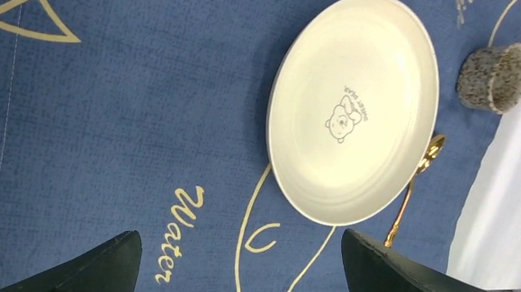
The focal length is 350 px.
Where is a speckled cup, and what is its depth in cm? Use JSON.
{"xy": [489, 75], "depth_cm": 35.7}
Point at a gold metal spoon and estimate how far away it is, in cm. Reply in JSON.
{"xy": [435, 145], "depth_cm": 38.3}
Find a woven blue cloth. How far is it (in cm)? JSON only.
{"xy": [116, 91], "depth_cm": 23.2}
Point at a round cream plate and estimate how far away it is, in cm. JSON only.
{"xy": [352, 115], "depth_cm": 32.8}
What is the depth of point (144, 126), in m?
0.25
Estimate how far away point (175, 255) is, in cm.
29.2
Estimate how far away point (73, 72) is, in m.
0.22
